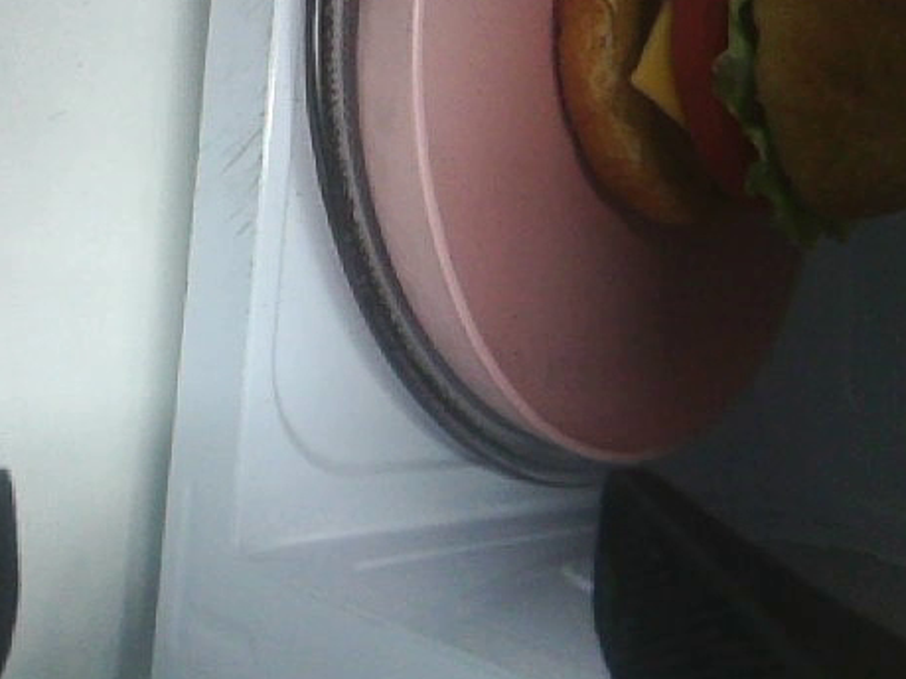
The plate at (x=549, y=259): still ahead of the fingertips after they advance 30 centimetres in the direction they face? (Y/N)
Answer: N
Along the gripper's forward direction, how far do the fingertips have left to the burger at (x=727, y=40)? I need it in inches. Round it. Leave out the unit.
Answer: 6
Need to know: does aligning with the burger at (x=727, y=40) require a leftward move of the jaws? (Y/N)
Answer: N
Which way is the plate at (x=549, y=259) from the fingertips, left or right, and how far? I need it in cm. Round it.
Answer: 7 to the right
